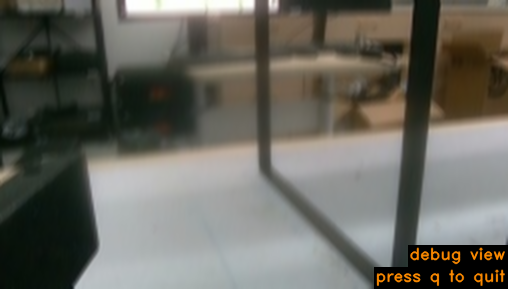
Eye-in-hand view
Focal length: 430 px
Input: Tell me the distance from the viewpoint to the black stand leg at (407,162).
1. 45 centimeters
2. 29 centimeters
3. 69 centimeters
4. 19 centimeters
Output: 4.
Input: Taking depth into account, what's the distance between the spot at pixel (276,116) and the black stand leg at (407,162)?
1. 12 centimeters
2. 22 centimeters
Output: 2.
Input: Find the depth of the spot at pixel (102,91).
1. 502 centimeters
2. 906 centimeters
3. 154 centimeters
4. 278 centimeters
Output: 4.
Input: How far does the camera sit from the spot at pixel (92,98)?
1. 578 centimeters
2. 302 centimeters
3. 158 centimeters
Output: 2.
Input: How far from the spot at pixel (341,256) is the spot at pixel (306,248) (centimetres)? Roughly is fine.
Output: 2 centimeters
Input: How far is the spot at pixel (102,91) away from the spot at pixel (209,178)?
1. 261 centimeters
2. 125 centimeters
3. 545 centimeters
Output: 1.
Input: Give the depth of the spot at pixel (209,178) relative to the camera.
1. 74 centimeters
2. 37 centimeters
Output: 2.
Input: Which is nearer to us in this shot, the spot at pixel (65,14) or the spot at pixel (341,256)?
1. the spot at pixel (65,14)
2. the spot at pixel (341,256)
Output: 2.
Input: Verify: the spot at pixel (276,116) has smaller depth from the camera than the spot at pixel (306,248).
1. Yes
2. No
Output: 2.
